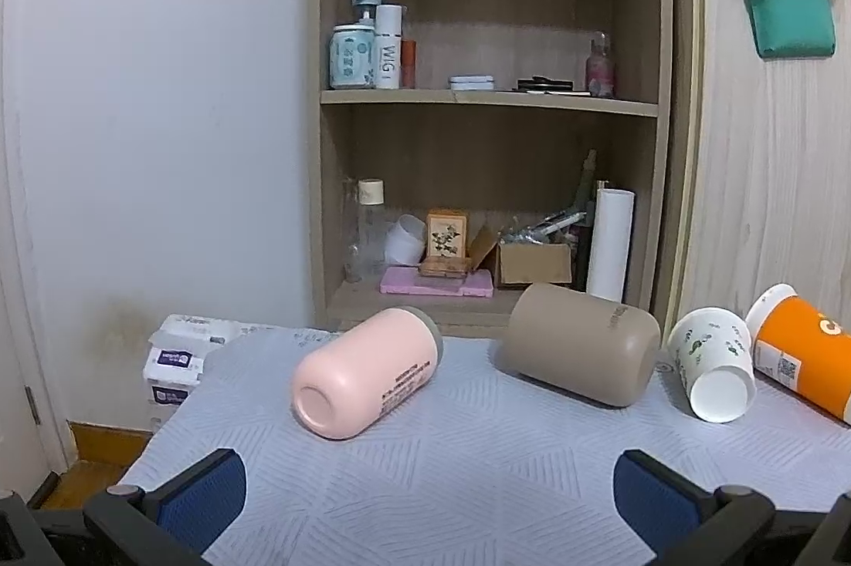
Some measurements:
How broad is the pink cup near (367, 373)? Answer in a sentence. I'd say 2.4 inches.
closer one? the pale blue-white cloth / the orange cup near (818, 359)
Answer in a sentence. It's the pale blue-white cloth.
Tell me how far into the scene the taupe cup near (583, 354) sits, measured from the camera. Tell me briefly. Roughly 15.7 inches from the viewpoint.
